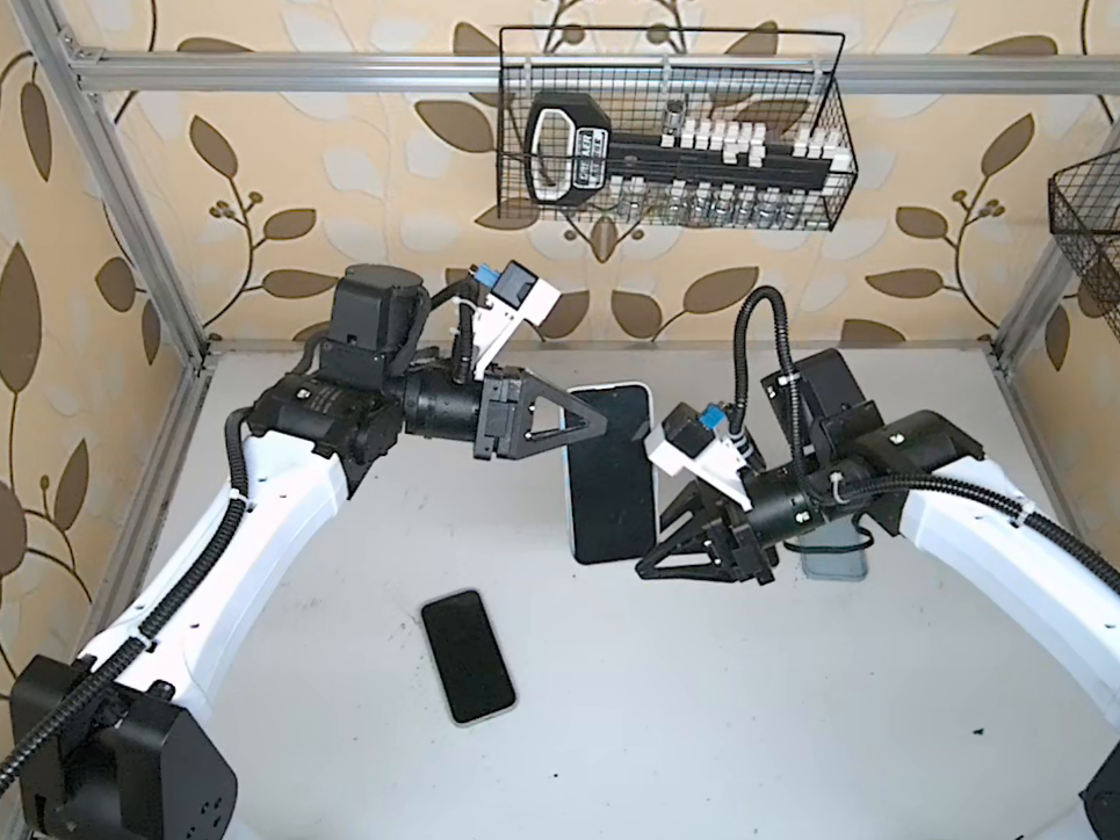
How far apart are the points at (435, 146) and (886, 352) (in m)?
0.696
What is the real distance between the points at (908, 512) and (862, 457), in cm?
4.6
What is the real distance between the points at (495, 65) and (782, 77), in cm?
31.0
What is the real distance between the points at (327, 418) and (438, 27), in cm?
55.4
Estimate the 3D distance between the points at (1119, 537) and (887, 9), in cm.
67.9
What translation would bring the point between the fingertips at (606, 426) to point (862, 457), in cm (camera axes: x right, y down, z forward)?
16.8, 2.2, -8.7
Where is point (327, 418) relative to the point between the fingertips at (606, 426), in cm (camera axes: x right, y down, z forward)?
-19.0, -0.4, -10.8
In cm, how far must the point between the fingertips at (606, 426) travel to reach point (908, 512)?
22.6
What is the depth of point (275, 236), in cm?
112.3
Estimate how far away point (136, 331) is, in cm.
113.8
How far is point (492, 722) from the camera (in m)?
0.890
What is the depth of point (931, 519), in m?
0.553
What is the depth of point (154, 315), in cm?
119.0
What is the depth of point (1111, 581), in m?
0.490
